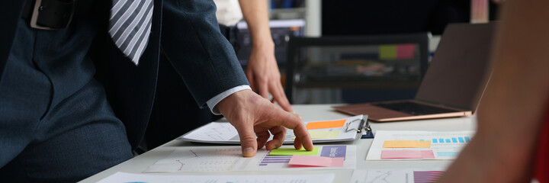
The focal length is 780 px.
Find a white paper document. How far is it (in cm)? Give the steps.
Position in the image: (241, 163)
Edge pixels: (145, 171), (355, 155)
Size in pixels = sqrt((355 - 145)**2 + (171 - 155)**2) = 211 px
Actual size ~ 28.4 cm
Distance from the camera = focal length * actual size / size in pixels = 780 * 28.4 / 211 = 105.0 cm
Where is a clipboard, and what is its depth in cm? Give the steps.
Position in the image: (313, 129)
Edge pixels: (178, 138), (370, 129)
Size in pixels = sqrt((370 - 178)**2 + (138 - 129)**2) = 192 px
Actual size ~ 30.3 cm
Distance from the camera = focal length * actual size / size in pixels = 780 * 30.3 / 192 = 123.1 cm
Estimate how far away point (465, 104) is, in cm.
142.4
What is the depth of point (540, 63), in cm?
63.0
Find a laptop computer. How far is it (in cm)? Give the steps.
Position in the image: (442, 79)
Edge pixels: (375, 120), (494, 27)
Size in pixels = sqrt((494 - 375)**2 + (120 - 27)**2) = 151 px
Actual size ~ 29.2 cm
Distance from the camera = focal length * actual size / size in pixels = 780 * 29.2 / 151 = 150.8 cm
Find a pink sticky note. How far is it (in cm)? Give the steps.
Position in the image: (316, 161)
Edge pixels: (290, 160), (344, 161)
Size in pixels = sqrt((344 - 290)**2 + (161 - 160)**2) = 54 px
Actual size ~ 7.0 cm
Distance from the camera = focal length * actual size / size in pixels = 780 * 7.0 / 54 = 101.1 cm
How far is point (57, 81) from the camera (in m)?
1.098
